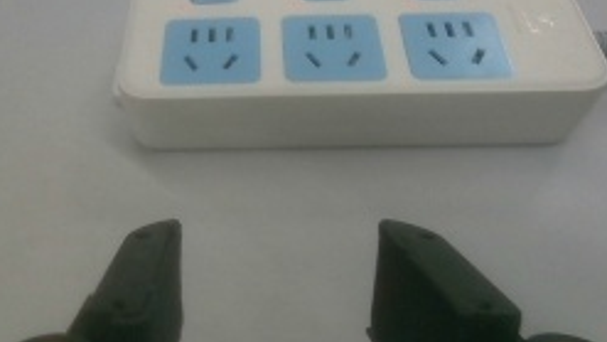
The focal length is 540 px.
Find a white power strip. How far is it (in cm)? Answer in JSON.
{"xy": [391, 55], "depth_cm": 18.4}
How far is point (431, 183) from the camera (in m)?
0.19
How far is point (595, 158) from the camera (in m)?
0.20
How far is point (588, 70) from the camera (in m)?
0.18
